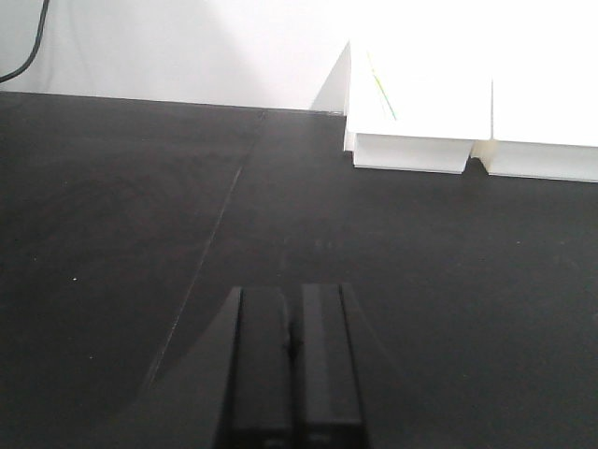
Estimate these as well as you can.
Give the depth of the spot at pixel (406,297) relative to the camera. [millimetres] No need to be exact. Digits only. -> 364
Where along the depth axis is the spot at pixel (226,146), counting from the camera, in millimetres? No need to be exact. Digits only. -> 607
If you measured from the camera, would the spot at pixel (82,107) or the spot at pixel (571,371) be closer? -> spot at pixel (571,371)
